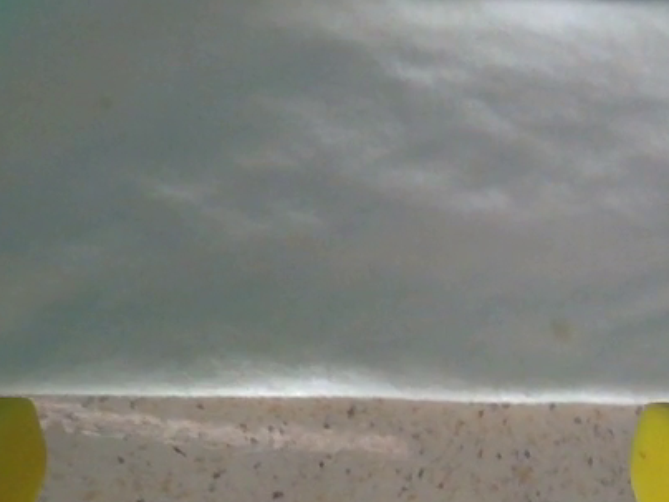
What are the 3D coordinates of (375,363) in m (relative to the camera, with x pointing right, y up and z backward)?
(0.010, -0.029, -0.170)

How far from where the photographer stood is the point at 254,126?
0.463ft

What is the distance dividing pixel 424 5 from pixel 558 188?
0.06 metres

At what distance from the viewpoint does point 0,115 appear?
0.12m

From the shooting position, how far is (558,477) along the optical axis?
0.675 ft

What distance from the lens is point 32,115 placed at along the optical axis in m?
0.12

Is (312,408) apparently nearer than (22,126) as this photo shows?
No

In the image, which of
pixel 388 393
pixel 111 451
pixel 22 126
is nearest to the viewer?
pixel 22 126

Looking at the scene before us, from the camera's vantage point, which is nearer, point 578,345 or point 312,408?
point 312,408

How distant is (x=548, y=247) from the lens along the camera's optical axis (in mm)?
178

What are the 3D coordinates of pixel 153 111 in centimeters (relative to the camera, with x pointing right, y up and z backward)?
(-3.8, 2.9, -13.3)

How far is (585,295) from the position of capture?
0.19m

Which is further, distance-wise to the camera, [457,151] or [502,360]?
[502,360]

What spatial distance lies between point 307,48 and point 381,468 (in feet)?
0.37

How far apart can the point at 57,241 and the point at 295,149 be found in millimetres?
55

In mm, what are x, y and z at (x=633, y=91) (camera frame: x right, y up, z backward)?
(81, 43, -173)

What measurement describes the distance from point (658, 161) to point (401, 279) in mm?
84

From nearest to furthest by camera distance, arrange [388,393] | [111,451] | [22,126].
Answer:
[22,126] < [111,451] < [388,393]

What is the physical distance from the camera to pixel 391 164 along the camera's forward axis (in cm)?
15.5

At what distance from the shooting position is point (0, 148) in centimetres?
12.5

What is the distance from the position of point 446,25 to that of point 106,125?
0.08 metres

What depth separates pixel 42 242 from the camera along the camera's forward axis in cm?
13.3

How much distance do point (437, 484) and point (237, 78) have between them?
0.13 metres
